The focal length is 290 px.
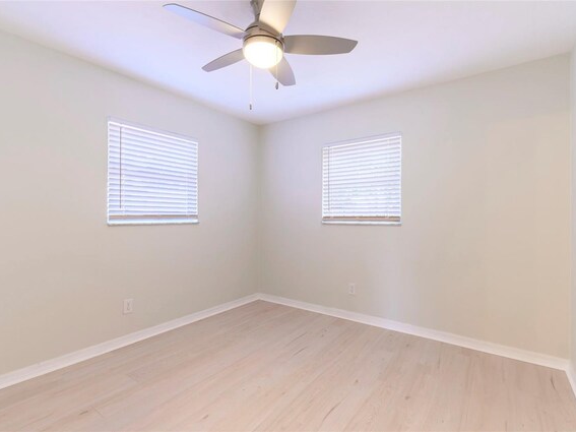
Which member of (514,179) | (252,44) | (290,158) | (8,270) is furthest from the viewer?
(290,158)

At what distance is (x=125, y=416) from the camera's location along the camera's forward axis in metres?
1.72

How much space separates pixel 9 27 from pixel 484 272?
407cm

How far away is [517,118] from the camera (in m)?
2.40

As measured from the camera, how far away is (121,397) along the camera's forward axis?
1890 mm

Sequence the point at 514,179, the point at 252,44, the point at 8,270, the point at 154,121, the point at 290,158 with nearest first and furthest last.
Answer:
1. the point at 252,44
2. the point at 8,270
3. the point at 514,179
4. the point at 154,121
5. the point at 290,158

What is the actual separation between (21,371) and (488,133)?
4090 mm

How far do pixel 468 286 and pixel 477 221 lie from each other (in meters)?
0.59

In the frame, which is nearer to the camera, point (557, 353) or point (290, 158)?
point (557, 353)

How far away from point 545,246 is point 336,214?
1884mm

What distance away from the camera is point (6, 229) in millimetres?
2035

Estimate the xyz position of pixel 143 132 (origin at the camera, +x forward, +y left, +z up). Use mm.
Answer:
(2842, 1407, 814)

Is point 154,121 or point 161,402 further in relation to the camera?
point 154,121

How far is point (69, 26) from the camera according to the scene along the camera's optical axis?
1.98m

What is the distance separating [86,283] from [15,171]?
98cm

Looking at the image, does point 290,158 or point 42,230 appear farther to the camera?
point 290,158

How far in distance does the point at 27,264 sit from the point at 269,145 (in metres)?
2.86

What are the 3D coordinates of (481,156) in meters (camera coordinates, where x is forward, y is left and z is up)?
(2.55, -1.70, 0.53)

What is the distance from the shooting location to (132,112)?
2.72 m

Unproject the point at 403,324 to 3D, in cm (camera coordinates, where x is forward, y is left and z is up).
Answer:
(297, -119, -111)

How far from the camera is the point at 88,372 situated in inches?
85.8

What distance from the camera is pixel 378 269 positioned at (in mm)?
3133

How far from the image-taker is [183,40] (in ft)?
6.91
